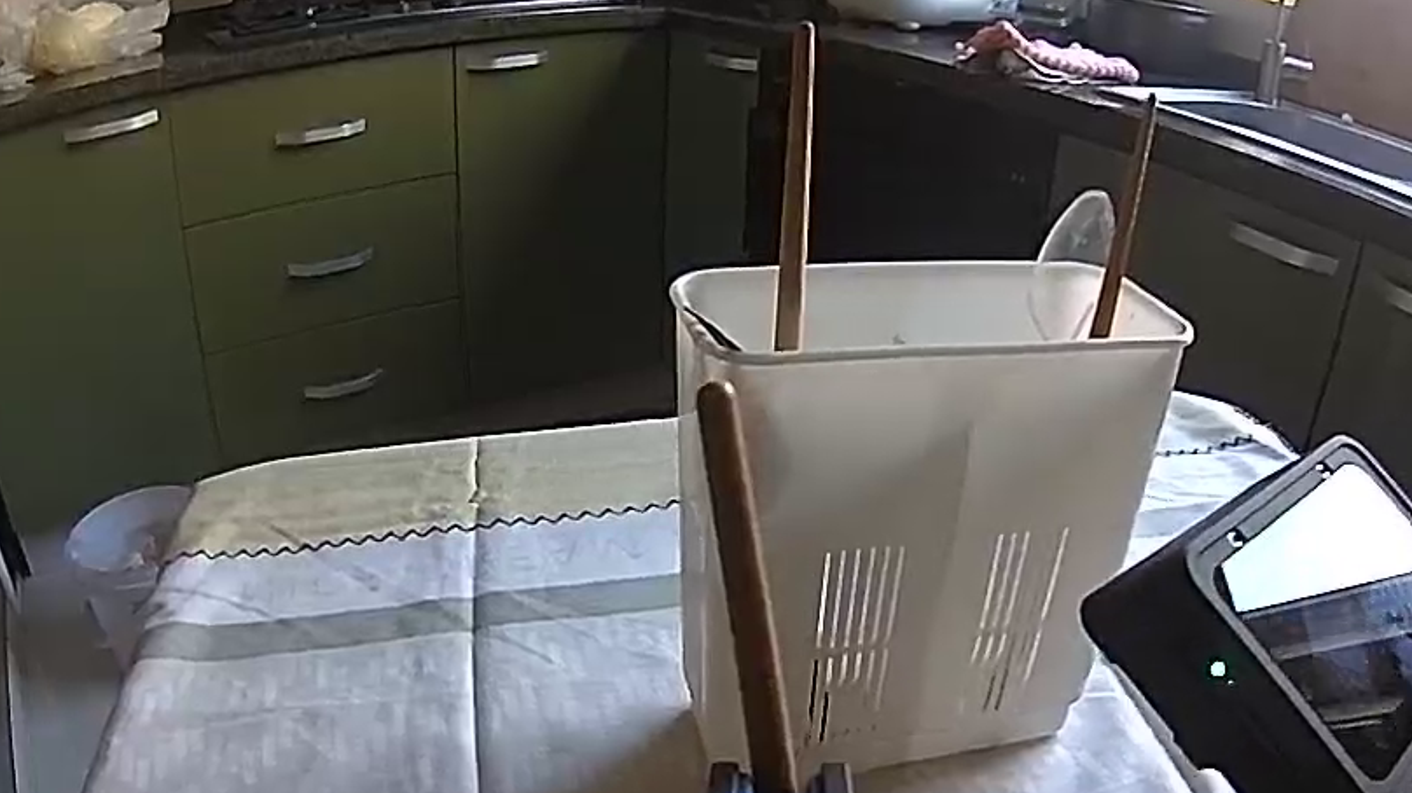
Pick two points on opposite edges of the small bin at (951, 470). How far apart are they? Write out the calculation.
Physical size: about 16.2 cm
Edge pixels: (929, 263), (945, 753)
Size in pixels = sqrt((945 - 929)^2 + (753 - 263)^2) = 490 px
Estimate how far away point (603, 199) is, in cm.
184.7
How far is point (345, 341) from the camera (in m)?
1.70
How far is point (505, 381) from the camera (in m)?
1.93
